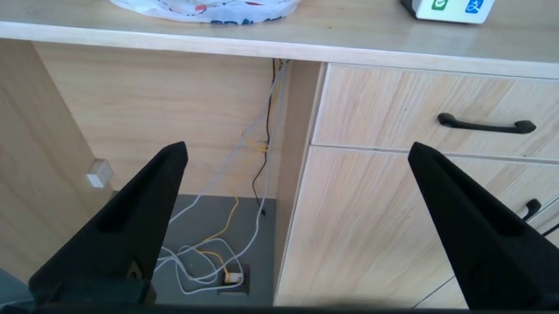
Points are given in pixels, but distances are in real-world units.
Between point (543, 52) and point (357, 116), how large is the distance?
24.0 centimetres

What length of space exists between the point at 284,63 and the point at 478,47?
1.852 ft

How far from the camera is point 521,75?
0.365 m

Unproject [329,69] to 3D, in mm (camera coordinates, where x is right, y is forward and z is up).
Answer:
(61, 363, 119)

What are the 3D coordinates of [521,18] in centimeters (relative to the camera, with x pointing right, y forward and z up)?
(38.2, 46.8, 23.5)

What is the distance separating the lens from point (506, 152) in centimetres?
46.5

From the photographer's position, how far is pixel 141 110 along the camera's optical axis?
3.387 ft

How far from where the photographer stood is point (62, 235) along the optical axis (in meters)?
1.054

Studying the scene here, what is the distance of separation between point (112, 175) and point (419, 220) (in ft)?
4.017

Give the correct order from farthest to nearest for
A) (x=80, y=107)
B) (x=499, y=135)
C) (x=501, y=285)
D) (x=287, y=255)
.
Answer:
(x=80, y=107)
(x=287, y=255)
(x=499, y=135)
(x=501, y=285)

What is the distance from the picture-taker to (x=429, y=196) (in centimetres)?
11.9

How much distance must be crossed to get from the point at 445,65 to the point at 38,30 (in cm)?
47.6

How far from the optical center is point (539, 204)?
1.809 feet

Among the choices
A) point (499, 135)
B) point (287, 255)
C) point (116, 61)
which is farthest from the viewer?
point (116, 61)

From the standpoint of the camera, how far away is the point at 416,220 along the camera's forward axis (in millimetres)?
605

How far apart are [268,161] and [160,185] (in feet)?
3.571

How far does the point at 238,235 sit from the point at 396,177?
2.851 feet

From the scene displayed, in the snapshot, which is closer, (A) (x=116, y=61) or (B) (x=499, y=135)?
(B) (x=499, y=135)

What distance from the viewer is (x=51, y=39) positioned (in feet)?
1.108

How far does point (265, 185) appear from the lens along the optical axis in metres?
1.303

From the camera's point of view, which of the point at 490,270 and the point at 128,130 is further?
the point at 128,130

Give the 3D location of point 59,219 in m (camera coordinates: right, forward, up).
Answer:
(-0.774, 1.039, -0.186)

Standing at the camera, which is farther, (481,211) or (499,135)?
(499,135)
